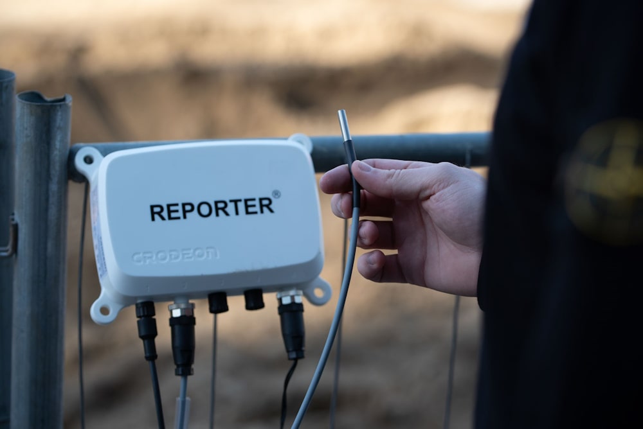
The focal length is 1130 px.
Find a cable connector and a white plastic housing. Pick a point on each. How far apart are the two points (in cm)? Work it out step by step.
Cable connector: at (182, 336), depth: about 85.0 cm
White plastic housing: at (204, 221), depth: about 84.4 cm
Offset across the image: about 8.8 cm
Depth offset = 85.0 - 84.4 = 0.6 cm
Straight-line distance = sqrt(offset across the image^2 + depth offset^2) = sqrt(8.8^2 + 0.6^2) = 8.8 cm
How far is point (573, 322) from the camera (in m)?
0.524
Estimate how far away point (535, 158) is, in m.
0.527
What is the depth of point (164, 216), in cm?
84.0
